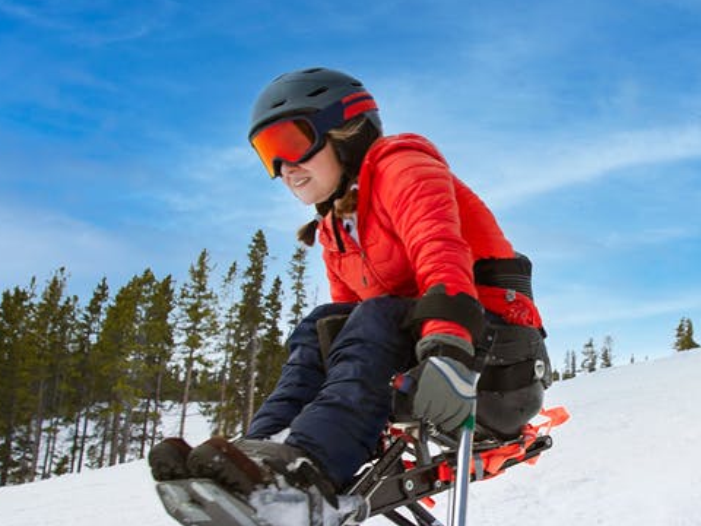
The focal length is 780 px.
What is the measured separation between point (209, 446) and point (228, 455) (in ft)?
0.19

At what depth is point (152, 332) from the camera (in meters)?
55.8

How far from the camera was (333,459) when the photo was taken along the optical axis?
2.37 metres

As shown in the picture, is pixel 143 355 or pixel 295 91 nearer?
pixel 295 91

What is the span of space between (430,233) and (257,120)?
94 centimetres

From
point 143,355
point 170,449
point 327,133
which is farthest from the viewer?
point 143,355

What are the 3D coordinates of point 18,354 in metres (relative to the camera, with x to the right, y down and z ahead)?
(-19.76, 6.01, 54.52)

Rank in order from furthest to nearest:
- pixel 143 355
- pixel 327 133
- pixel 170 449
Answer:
1. pixel 143 355
2. pixel 327 133
3. pixel 170 449

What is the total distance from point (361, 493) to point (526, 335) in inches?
37.1

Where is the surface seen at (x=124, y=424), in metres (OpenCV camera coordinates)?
(-14.59, 11.07, 56.76)

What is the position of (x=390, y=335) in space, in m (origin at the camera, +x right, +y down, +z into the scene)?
(0.14, 0.24, 2.64)

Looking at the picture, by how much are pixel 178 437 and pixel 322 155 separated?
132 centimetres

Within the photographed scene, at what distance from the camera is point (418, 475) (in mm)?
2894

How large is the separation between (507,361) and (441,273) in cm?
63

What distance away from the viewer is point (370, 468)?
2.73 meters

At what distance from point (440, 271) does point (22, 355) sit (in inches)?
2212

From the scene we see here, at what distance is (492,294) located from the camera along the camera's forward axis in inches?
124

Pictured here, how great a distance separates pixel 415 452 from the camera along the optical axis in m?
2.85

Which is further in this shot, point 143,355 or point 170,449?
point 143,355

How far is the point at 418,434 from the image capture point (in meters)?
2.82

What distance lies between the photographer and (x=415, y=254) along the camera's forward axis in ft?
8.95

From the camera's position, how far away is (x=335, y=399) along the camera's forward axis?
2.48 metres
